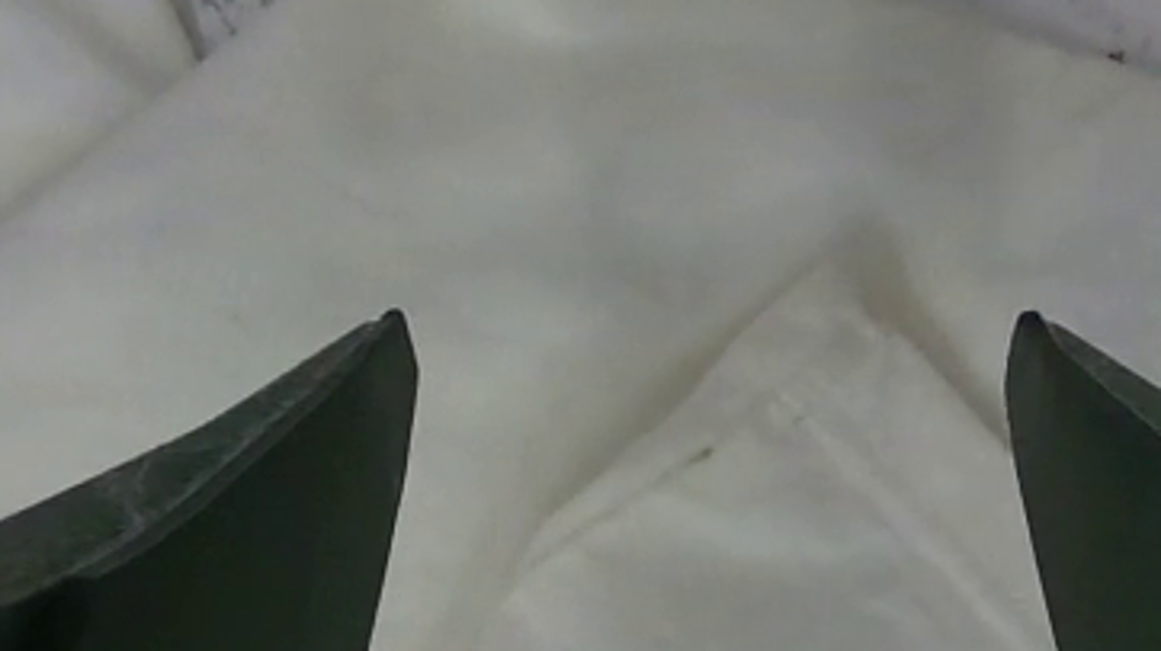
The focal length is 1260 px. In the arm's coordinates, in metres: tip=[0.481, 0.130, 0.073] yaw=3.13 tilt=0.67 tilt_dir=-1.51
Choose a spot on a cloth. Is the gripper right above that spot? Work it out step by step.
Cloth: at (710, 232)
Going straight down, the gripper lands at: (727, 234)
Error right in the picture ~ -0.003 m
Error up in the picture ~ 0.000 m
Picture right, in the arm's axes = (cos(yaw), sin(yaw)) = (cos(3.13), sin(3.13)) = (-1.000, 0.012)
Picture up, in the arm's axes = (-sin(yaw), cos(yaw)) = (-0.012, -1.000)
Move = error right * picture right + error up * picture up = -0.003 * (-1.000, 0.012) + 0.000 * (-0.012, -1.000) = (0.003, 0.000) m
Goal = tip + move = (0.481, 0.130) + (0.003, 0.000) = (0.484, 0.130) m
Distance to move = sqrt(0.003**2 + 0.000**2) = 0.003 m
Lined up (within 0.02 m)? 0.003 < 0.02, so yes
